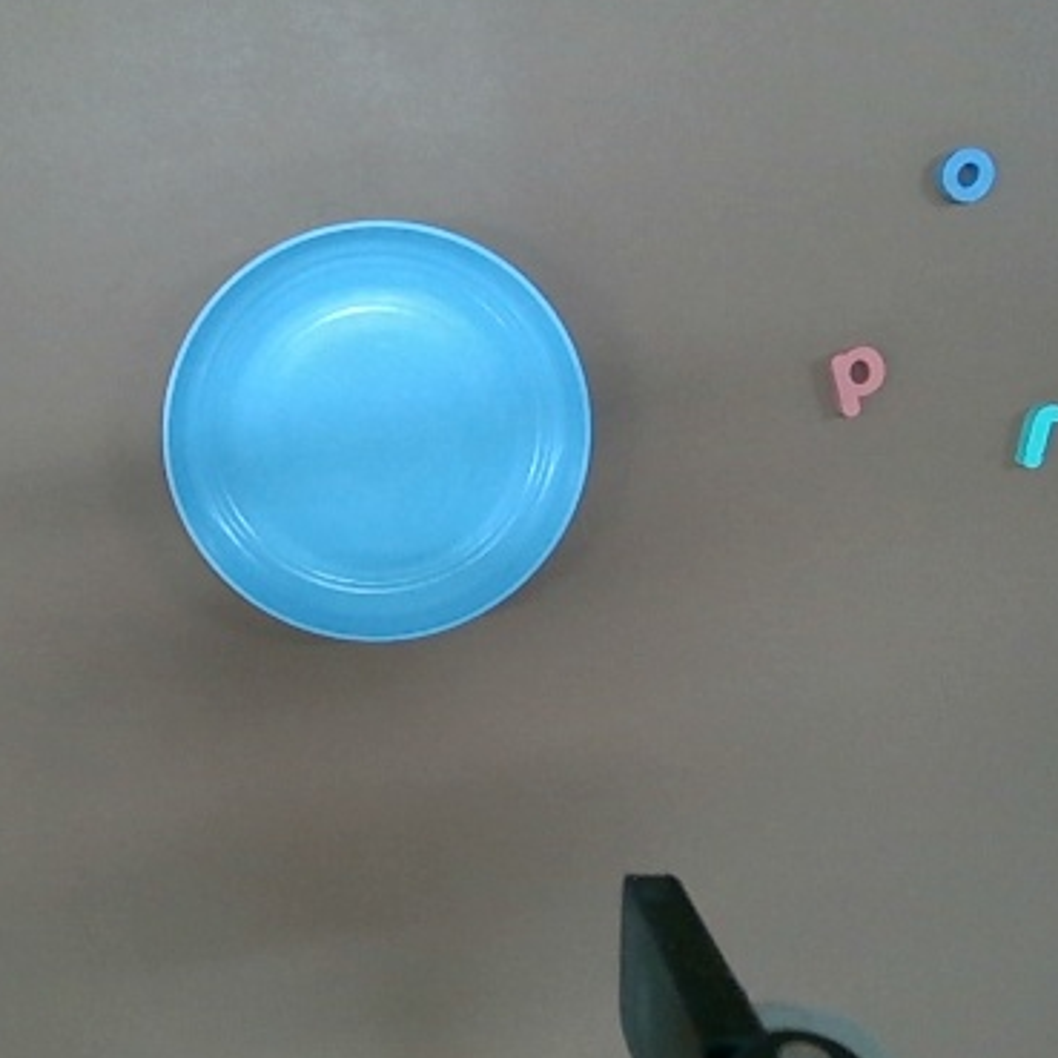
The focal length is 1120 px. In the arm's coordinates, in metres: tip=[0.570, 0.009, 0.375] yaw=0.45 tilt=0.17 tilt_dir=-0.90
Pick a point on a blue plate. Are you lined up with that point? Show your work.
Blue plate: at (374, 437)
Spot straight below the gripper: (314, 414)
Error right in the picture ≈ 0.028 m
Error up in the picture ≈ -0.013 m
Picture right, in the arm's axes = (cos(yaw), sin(yaw)) = (cos(0.45), sin(0.45)) = (0.900, 0.435)
Picture up, in the arm's axes = (-sin(yaw), cos(yaw)) = (-0.435, 0.900)
Move = error right × picture right + error up × picture up = 0.028 × (0.900, 0.435) + (-0.013) × (-0.435, 0.900) = (0.031, 0.000) m
New position = tip + move = (0.570, 0.009) + (0.031, 0.000) = (0.601, 0.009) m
Distance to move = √(0.031² + 0.000²) = 0.031 m
Lined up (within 0.02 m)? 0.031 ≥ 0.02, so no
